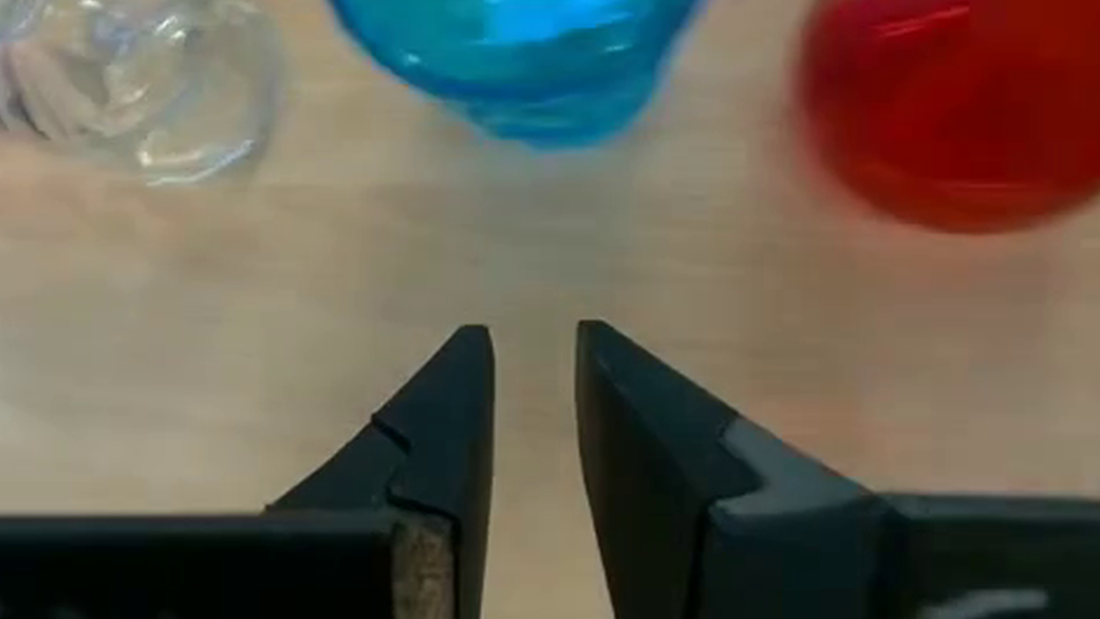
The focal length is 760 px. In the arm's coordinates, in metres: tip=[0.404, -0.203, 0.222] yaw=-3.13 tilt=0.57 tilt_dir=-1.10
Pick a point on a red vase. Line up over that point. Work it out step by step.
Red vase: at (993, 52)
Spot straight below the gripper: (591, 346)
Error right in the picture ~ 0.071 m
Error up in the picture ~ 0.048 m
Picture right, in the arm's axes = (cos(yaw), sin(yaw)) = (cos(-3.13), sin(-3.13)) = (-1.000, -0.012)
Picture up, in the arm's axes = (-sin(yaw), cos(yaw)) = (0.012, -1.000)
Move = error right * picture right + error up * picture up = 0.071 * (-1.000, -0.012) + 0.048 * (0.012, -1.000) = (-0.070, -0.049) m
Target = tip + move = (0.404, -0.203) + (-0.070, -0.049) = (0.334, -0.252) m
Length of the move = sqrt((-0.070)**2 + (-0.049)**2) = 0.085 m
Lined up before the move (within 0.02 m)? 0.085 >= 0.02, so no
